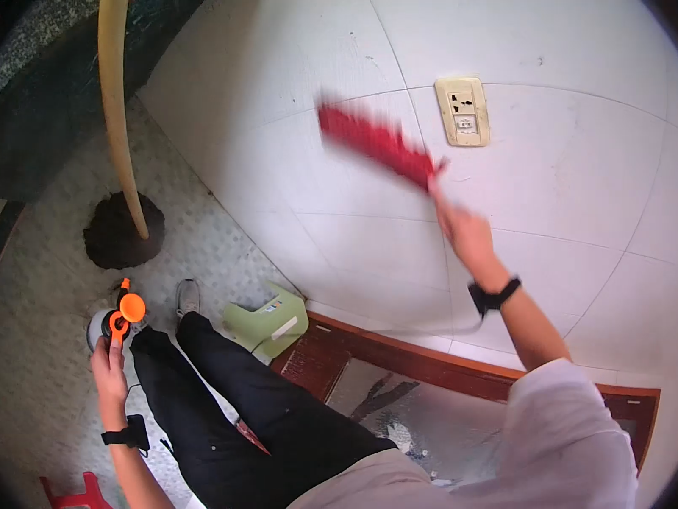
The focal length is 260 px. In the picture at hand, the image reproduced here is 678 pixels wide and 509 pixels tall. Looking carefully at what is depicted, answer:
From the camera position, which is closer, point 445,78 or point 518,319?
point 445,78

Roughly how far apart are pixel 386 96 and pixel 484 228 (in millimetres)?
271

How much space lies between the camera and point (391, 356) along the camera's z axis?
104.6cm

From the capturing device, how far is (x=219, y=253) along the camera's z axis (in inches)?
39.44

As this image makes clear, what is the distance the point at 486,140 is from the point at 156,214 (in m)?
0.90

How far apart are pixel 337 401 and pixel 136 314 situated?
0.99m

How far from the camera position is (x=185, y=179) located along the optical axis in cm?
82.5

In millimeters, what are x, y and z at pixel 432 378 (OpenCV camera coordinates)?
(398, 524, 966)

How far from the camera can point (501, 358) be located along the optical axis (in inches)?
31.82

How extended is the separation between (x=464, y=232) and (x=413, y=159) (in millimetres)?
155

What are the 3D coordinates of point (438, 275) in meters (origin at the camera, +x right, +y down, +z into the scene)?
(0.280, 0.059, 0.696)

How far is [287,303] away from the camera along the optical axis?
1.08m

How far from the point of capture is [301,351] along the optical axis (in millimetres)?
1308

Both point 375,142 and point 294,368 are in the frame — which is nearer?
point 375,142

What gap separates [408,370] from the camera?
1.01 m

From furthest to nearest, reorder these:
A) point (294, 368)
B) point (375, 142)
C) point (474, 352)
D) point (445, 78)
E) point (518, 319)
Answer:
point (294, 368) > point (474, 352) > point (375, 142) > point (518, 319) > point (445, 78)

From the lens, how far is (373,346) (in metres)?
1.11

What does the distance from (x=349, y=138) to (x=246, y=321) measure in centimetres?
83.0

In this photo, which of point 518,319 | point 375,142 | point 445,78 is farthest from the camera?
point 375,142

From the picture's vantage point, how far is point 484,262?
385 mm

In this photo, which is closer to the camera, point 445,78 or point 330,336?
point 445,78

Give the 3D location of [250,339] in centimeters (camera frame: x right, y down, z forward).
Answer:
(-38.0, 36.4, 103.0)

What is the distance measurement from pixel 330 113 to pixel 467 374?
3.249 feet
